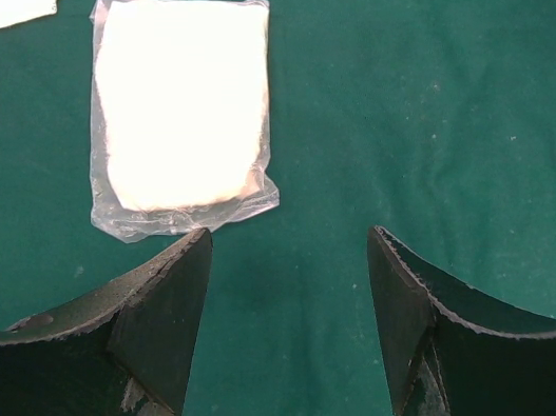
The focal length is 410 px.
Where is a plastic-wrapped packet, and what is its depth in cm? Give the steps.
Pixel: (180, 150)
Endpoints: (91, 119), (268, 119)
Span in the image = 268 - 91 = 177 px
Physical span ≈ 8.6 cm
Depth = focal length × physical span / span in the image = 410 × 8.6 / 177 = 19.9 cm
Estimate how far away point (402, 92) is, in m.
0.246
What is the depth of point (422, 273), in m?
0.099
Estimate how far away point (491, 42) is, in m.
0.264
